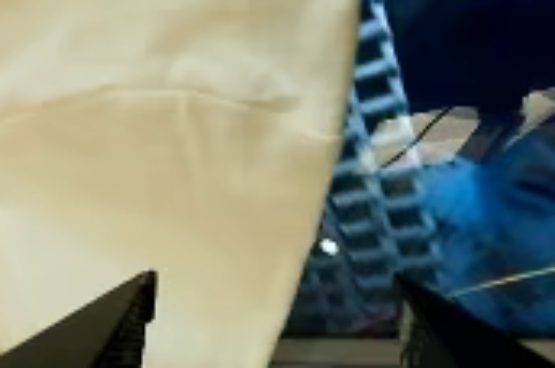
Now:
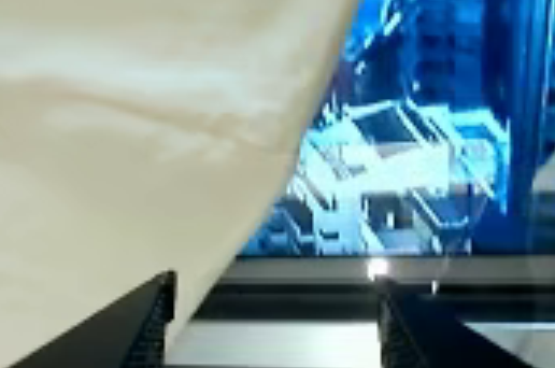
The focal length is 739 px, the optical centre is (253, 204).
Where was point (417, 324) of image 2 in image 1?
on the gripper
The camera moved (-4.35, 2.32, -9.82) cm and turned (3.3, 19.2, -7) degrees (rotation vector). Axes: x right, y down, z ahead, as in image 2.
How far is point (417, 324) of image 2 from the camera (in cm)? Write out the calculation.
Same point in image 1: it moves with the camera, so can't triangulate
Depth ≈ 13.7 cm
